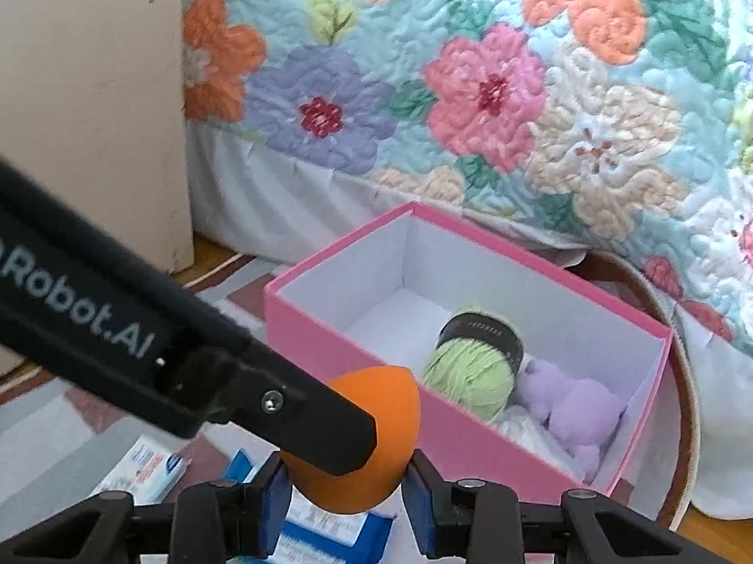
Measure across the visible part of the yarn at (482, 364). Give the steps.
Physical span ≈ 6.7 cm
Edge pixels: (442, 342), (514, 381)
Apparent span = √((514 − 442)² + (381 − 342)²) = 82 px
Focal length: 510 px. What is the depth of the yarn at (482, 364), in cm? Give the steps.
Depth = focal length × physical span ÷ apparent span = 510 × 6.7 ÷ 82 = 41.7 cm
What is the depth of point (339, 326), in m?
0.492
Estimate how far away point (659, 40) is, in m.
0.265
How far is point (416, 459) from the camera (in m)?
0.128
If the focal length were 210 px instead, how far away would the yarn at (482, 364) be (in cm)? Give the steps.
Depth = focal length × physical span ÷ apparent span = 210 × 6.7 ÷ 82 = 17.2 cm
